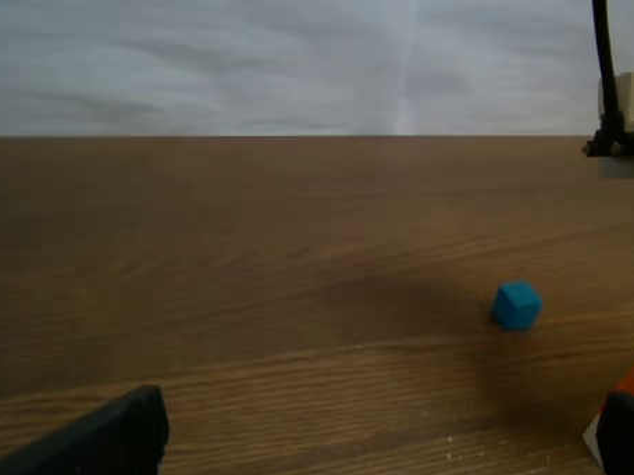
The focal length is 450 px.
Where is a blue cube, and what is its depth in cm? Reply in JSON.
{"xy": [517, 304], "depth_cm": 35.3}
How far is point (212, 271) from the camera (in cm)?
37.9
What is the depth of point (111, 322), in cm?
32.1
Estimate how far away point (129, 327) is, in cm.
32.1
